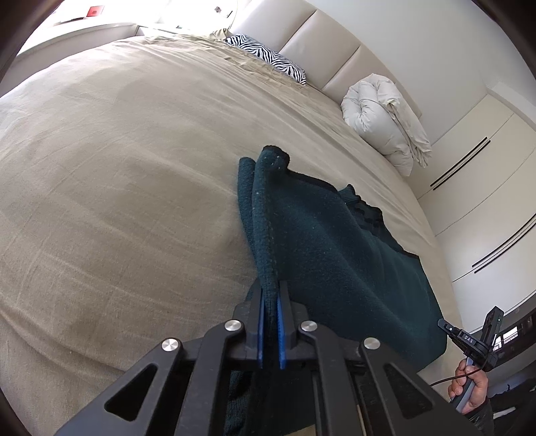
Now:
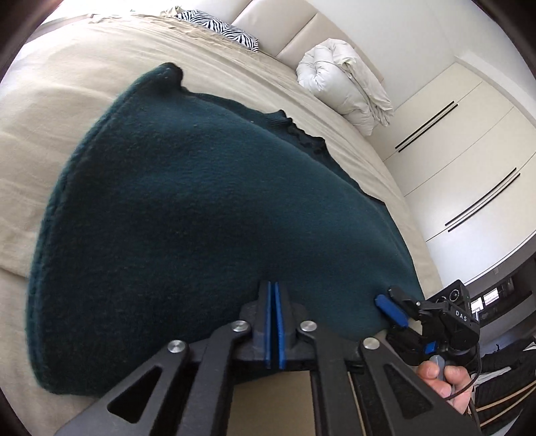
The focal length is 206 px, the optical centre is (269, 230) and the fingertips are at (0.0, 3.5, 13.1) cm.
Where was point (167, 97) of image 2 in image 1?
[280, 184]
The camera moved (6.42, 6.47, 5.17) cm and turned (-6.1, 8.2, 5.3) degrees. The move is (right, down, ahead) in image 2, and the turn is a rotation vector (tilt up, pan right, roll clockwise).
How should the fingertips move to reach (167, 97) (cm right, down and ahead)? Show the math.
Same point in image 1: (280, 184)
Lens distortion: too large to triangulate
Estimated depth: about 14.1 cm
Right of the camera: about -9.2 cm
Down from the camera: about -12.1 cm
Offset = (right, down, depth) - fingertips = (-9.2, -12.1, 14.1) - (0.0, 3.5, 13.1) = (-9.2, -15.6, 1.0) cm
Between the fingers? no
